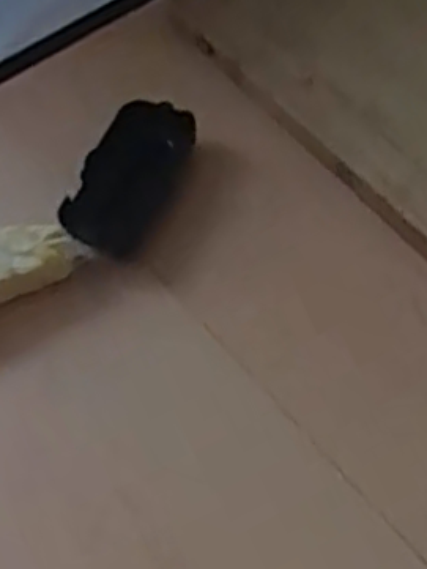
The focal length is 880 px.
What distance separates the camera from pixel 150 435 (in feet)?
1.779

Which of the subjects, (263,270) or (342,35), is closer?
(263,270)

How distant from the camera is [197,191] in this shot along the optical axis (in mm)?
572

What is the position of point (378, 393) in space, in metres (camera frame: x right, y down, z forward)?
(0.105, 0.069, 0.552)

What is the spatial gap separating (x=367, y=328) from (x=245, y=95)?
0.585 ft

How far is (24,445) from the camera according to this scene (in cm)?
51.9

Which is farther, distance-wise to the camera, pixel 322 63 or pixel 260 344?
pixel 322 63

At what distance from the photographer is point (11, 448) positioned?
517mm

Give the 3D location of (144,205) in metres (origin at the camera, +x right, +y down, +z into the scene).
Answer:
(-0.042, -0.048, 0.570)

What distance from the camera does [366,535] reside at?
56.7 centimetres

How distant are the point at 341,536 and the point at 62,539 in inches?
7.04

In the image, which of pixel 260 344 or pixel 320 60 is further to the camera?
pixel 320 60

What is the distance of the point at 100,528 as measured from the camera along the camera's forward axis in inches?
21.31

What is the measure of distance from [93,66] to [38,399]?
0.257 meters

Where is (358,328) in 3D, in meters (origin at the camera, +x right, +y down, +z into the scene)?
(0.089, 0.027, 0.540)

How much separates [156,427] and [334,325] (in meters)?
0.126

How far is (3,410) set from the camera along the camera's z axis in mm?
512

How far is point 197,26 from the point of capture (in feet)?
2.094

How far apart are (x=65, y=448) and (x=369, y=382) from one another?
0.624ft

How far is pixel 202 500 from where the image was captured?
0.556 metres

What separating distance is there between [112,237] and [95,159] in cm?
5.4
